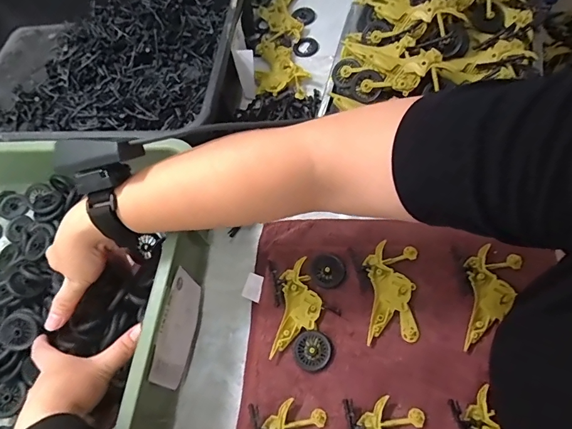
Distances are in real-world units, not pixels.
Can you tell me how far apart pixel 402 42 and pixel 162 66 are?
1.223 ft

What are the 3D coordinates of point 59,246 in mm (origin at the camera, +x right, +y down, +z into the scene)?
(-204, 29, 350)

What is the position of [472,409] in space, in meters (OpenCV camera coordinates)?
(0.162, 0.170, 0.338)

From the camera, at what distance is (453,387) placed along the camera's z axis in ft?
1.17

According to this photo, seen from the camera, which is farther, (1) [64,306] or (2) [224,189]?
(1) [64,306]

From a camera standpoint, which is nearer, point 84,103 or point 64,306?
point 64,306

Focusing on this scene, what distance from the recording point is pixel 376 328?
0.39m

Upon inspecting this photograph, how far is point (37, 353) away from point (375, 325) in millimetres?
330

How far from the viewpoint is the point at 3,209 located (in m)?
0.54

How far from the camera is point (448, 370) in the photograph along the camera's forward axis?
363mm

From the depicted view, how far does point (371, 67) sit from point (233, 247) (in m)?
0.27

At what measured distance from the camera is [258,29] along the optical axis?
637mm

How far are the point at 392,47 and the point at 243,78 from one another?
0.20 m

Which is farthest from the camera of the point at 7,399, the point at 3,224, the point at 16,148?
the point at 3,224

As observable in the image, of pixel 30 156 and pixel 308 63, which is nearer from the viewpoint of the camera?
pixel 30 156

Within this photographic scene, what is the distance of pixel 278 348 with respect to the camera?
39.0 centimetres

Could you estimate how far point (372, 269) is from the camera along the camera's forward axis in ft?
1.35

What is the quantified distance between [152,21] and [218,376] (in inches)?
21.16

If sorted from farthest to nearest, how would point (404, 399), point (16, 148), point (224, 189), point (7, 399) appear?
point (16, 148) → point (7, 399) → point (404, 399) → point (224, 189)

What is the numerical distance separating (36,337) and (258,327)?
0.23 m

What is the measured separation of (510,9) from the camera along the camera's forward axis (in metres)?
0.51

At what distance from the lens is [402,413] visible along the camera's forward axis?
0.35 m

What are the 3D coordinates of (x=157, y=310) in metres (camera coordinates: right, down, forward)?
(-0.113, 0.085, 0.341)
